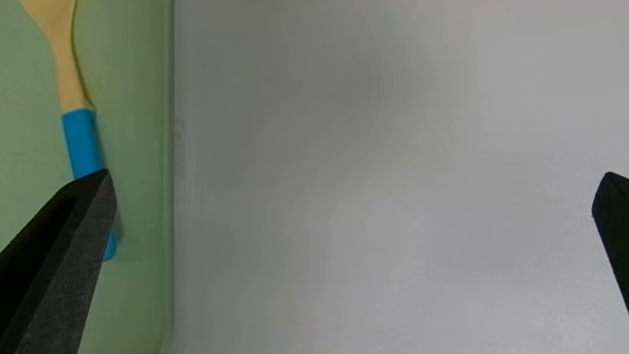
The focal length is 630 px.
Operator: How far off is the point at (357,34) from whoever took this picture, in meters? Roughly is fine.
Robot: 0.31 m
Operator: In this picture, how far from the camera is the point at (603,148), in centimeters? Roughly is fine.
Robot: 30 cm
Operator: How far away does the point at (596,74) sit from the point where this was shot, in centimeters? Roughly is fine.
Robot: 30 cm
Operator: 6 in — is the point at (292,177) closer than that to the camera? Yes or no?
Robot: no
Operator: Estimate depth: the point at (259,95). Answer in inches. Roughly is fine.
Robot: 13 in
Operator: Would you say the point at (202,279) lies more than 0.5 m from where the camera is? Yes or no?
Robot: no
